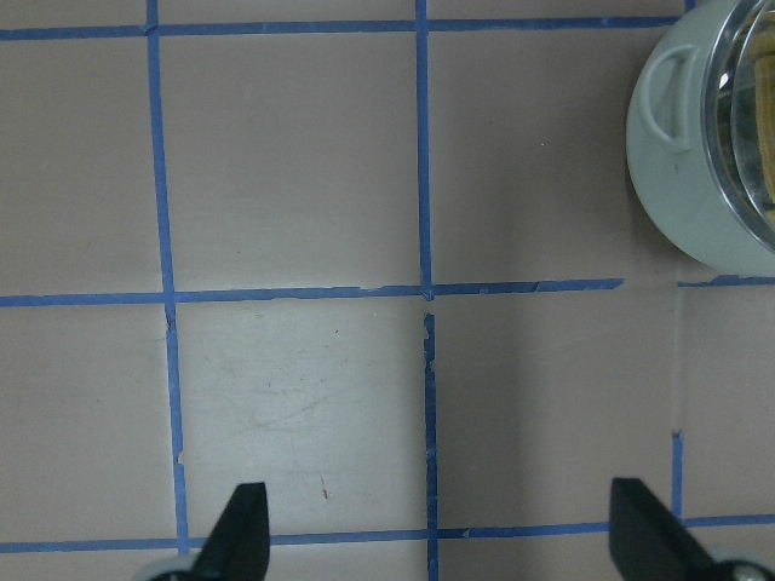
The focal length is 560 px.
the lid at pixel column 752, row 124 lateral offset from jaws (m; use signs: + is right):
+0.23
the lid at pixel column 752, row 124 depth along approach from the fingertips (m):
0.23
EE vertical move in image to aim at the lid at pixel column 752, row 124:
up
